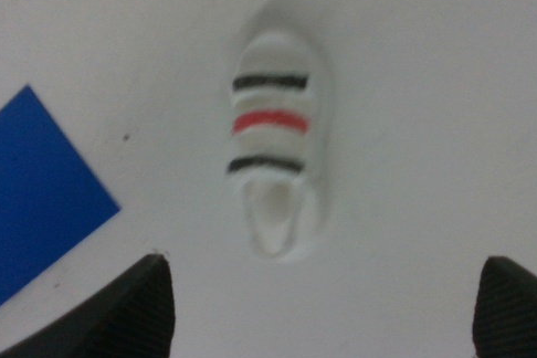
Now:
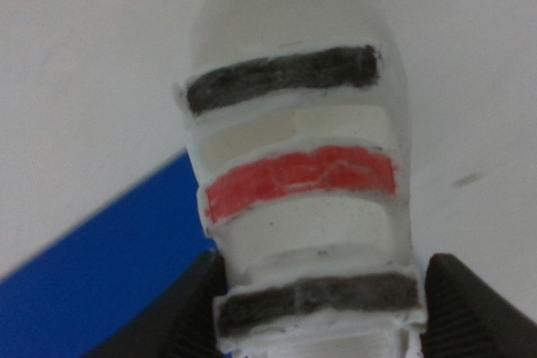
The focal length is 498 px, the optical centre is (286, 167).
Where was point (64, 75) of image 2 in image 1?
out of view
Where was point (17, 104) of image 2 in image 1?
out of view
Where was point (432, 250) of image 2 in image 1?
[107, 178]
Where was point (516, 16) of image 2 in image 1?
[134, 48]
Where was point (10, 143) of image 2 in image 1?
out of view
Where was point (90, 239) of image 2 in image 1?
out of view
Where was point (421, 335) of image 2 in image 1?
on the gripper
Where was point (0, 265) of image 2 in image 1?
out of view
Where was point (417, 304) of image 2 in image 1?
on the gripper
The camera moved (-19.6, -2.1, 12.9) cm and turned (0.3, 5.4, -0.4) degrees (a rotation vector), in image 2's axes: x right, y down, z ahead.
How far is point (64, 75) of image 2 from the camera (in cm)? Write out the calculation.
In image 1: out of view, so can't triangulate
Depth by eye ≈ 18.9 cm
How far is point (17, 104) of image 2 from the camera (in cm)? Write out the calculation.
In image 1: out of view, so can't triangulate
Depth by eye ≈ 19.3 cm
